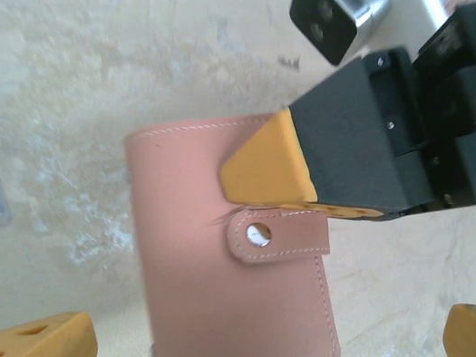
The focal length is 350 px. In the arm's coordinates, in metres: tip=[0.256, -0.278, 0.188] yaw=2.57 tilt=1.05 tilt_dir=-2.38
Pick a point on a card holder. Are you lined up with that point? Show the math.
Card holder: at (241, 314)
Spot straight below the gripper: (222, 344)
Error right in the picture ~ 0.006 m
Error up in the picture ~ 0.010 m
Picture right, in the arm's axes = (cos(yaw), sin(yaw)) = (cos(2.57), sin(2.57)) = (-0.841, 0.541)
Picture up, in the arm's axes = (-sin(yaw), cos(yaw)) = (-0.541, -0.841)
Move = error right * picture right + error up * picture up = 0.006 * (-0.841, 0.541) + 0.010 * (-0.541, -0.841) = (-0.010, -0.005) m
Goal = tip + move = (0.256, -0.278) + (-0.010, -0.005) = (0.246, -0.283) m
Distance to move = sqrt((-0.010)**2 + (-0.005)**2) = 0.011 m
Lined up (within 0.02 m)? 0.011 < 0.02, so yes
